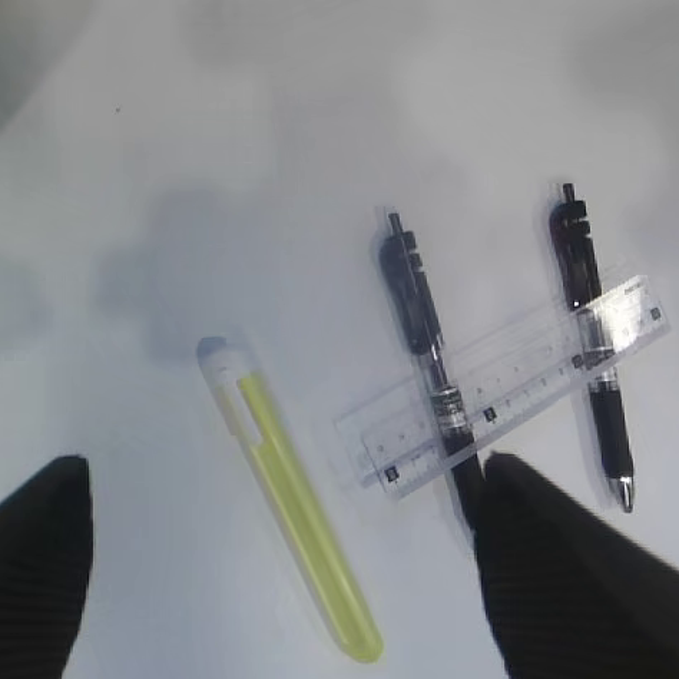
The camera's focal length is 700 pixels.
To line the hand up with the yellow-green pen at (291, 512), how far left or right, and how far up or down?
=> 4 millimeters to the right, 85 millimeters down.
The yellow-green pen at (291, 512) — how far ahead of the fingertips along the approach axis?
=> 114 millimeters.
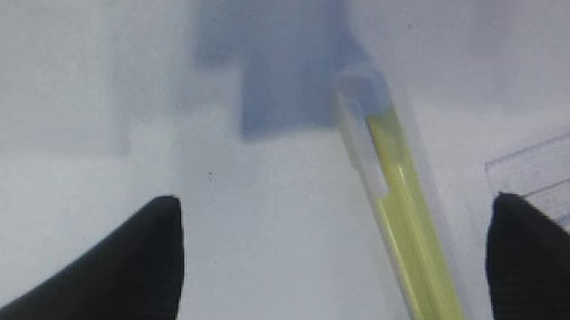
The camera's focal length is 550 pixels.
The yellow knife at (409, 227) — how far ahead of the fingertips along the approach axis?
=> 35 millimeters.
